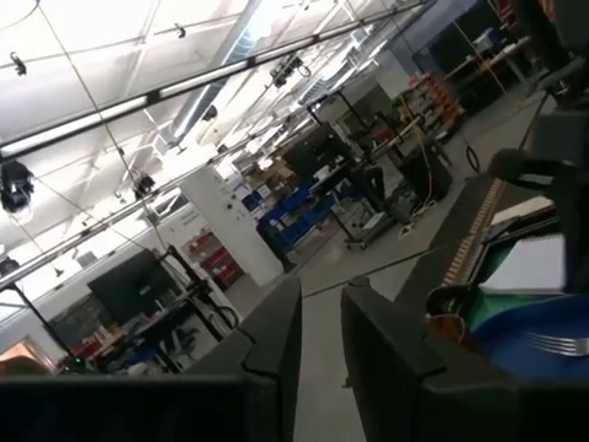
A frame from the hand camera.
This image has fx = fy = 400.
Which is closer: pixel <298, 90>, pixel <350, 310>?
pixel <350, 310>

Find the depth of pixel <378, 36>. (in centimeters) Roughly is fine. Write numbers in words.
five hundred eleven centimetres

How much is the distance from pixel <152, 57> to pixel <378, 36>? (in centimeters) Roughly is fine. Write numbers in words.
two hundred eighty-seven centimetres

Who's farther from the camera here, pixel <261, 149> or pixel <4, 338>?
pixel <261, 149>

